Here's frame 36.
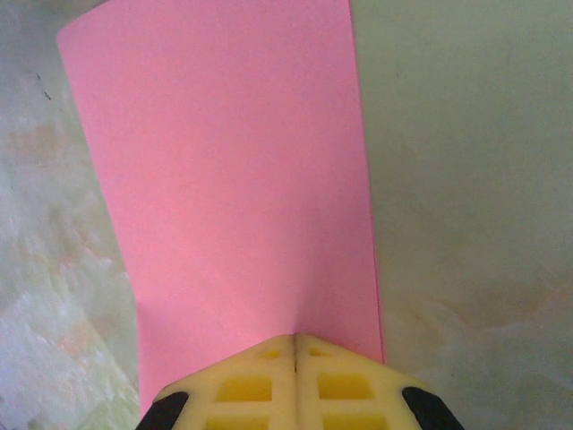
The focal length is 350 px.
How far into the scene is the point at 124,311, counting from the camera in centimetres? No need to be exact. Roughly 15 cm.
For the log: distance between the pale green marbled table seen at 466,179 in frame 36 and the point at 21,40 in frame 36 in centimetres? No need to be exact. Somewhere around 17 cm.
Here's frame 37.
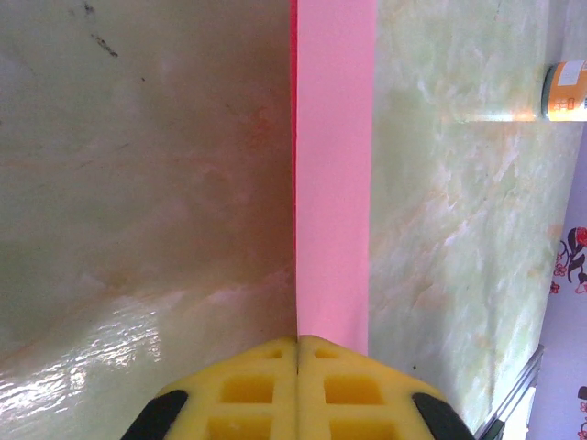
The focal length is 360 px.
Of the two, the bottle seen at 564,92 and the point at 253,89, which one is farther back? The bottle seen at 564,92 lies farther out.
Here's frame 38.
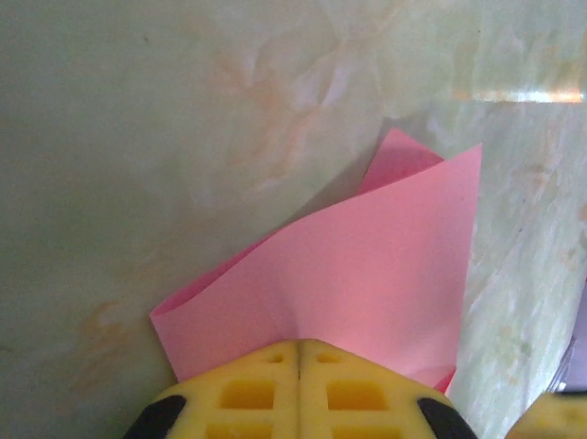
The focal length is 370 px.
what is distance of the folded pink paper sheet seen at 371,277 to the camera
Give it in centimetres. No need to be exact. Approximately 11 cm.
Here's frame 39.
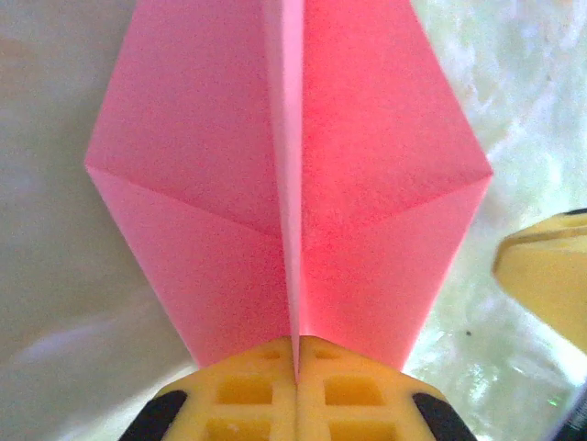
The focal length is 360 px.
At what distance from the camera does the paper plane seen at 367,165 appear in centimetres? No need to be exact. About 8 cm.
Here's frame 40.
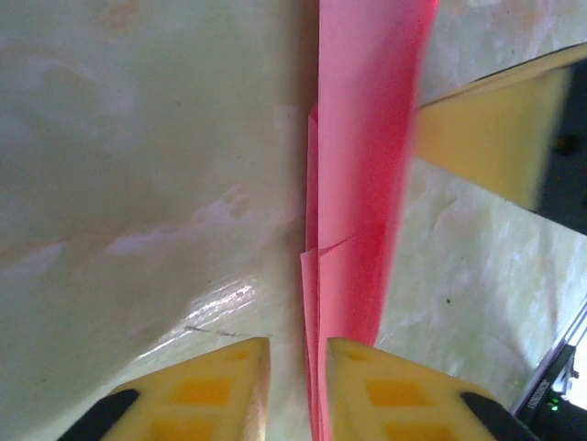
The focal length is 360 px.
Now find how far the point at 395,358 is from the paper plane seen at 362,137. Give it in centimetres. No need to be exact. My estimate is 9 cm.
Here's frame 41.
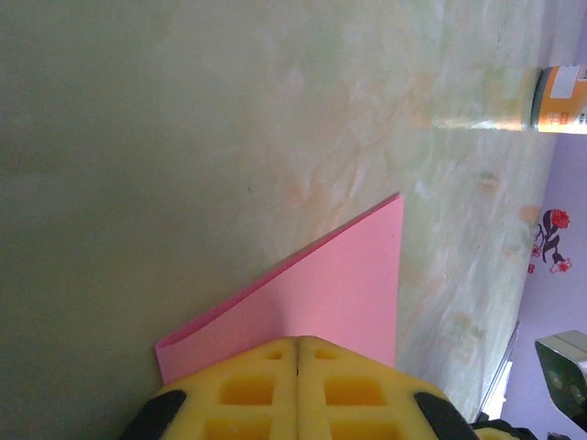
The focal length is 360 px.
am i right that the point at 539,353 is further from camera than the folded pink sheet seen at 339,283 Yes.
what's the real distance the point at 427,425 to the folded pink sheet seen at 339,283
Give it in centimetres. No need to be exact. About 6 cm, straight-line.
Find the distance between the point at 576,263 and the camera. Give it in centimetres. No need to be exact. 54 cm.
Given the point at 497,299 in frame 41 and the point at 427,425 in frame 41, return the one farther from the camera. The point at 497,299 in frame 41, by depth.
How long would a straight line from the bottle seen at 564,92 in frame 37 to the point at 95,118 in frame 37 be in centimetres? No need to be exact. Approximately 38 cm.
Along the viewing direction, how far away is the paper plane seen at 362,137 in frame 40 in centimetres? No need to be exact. 14 cm, roughly.
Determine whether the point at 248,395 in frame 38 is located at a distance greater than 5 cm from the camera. Yes.
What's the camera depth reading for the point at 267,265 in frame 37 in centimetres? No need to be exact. Maybe 13 cm.
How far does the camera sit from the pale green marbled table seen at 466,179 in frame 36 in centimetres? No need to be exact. Its depth is about 6 cm.
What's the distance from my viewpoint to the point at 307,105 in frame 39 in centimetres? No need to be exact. That's 8 cm.
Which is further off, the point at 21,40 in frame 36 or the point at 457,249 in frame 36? The point at 21,40 in frame 36 sits farther back.
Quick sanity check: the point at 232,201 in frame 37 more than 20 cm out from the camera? No.
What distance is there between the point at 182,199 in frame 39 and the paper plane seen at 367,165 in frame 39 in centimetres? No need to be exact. It comes to 4 cm.
